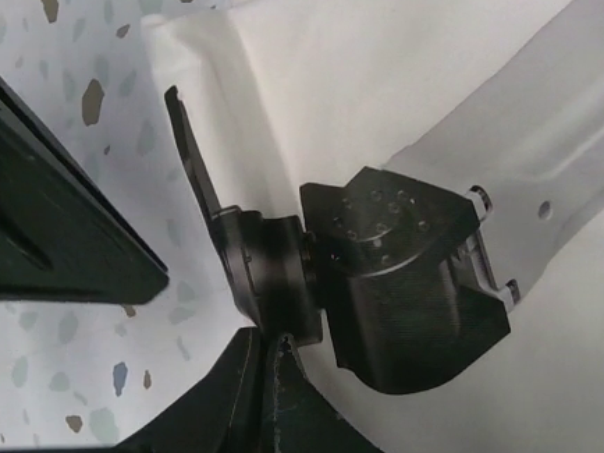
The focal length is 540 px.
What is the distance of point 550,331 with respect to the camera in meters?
0.145

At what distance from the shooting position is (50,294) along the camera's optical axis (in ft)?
0.525

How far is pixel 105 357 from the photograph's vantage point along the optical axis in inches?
9.61

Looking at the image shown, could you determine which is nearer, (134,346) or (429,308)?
(429,308)

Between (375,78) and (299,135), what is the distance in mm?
29

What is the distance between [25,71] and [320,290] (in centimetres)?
22.3

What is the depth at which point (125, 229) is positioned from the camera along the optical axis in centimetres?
18.0

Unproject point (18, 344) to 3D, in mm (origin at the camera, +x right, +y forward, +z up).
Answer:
(-150, 281, -63)

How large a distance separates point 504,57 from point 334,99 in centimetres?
5.0

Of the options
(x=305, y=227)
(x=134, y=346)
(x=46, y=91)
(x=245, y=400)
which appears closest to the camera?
(x=245, y=400)

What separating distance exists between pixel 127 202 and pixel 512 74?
16.6 cm

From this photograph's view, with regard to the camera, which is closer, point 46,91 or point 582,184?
point 582,184

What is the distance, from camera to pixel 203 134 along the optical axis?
0.154 m

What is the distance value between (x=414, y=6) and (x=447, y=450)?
0.130m

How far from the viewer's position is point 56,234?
15.6 centimetres

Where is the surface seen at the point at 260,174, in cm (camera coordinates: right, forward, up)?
(-1.2, 16.1, 1.5)

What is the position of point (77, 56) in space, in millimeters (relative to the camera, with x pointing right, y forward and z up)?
(-107, 259, 81)

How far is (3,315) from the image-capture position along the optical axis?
0.950ft

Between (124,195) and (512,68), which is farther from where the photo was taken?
(124,195)

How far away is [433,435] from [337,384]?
0.032m

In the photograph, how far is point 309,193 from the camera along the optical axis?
15.5 centimetres

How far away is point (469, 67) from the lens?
0.157 metres

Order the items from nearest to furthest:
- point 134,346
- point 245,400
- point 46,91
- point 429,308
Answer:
point 245,400
point 429,308
point 134,346
point 46,91
